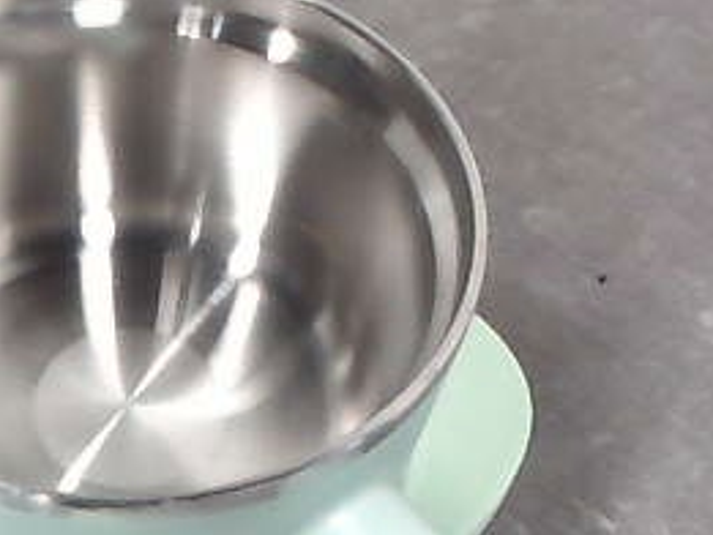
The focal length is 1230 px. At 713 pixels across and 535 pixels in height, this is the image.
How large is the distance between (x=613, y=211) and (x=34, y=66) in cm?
24.7

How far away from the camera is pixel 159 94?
0.326 m

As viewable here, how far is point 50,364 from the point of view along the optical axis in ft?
1.093

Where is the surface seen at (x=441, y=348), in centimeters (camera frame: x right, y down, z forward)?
(1.7, 1.6, 25.0)

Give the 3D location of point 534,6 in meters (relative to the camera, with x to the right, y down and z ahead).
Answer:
(0.075, -0.112, 0.555)

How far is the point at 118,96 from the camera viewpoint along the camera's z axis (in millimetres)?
326

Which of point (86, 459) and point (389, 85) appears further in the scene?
point (86, 459)

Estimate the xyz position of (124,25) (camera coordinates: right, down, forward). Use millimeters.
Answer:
(-60, -63, 317)

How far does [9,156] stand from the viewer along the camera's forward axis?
1.061ft

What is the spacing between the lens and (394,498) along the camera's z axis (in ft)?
0.847

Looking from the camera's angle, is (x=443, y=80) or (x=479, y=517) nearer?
(x=479, y=517)

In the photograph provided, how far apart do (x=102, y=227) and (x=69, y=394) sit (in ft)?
0.157

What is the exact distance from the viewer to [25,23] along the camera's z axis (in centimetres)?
31.0

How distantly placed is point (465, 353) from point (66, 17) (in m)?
0.147

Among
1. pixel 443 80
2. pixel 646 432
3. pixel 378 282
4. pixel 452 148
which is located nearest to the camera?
pixel 452 148

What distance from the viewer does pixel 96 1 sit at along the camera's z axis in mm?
312

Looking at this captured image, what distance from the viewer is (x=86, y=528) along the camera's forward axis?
225 millimetres

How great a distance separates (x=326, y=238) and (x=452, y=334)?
79mm

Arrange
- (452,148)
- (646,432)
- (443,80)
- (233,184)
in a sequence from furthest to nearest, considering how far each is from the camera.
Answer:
(443,80), (646,432), (233,184), (452,148)

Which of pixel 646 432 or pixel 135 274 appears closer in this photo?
pixel 135 274

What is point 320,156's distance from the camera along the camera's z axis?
0.317 meters
